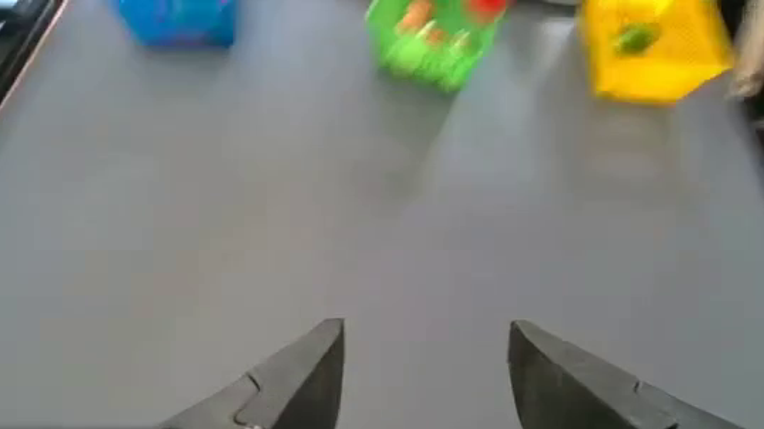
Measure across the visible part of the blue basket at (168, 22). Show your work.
Physical size ≈ 9.4 cm
Edges: (127, 23), (233, 23)
Size in the image = 233 - 127 = 106 px
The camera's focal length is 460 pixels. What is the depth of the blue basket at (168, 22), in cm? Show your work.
Depth = focal length * physical size / size in the image = 460 * 9.4 / 106 = 40.8 cm
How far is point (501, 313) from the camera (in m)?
0.355
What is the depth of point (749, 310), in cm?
38.1
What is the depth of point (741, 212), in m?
0.430
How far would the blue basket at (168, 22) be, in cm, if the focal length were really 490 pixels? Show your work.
Depth = focal length * physical size / size in the image = 490 * 9.4 / 106 = 43.5 cm
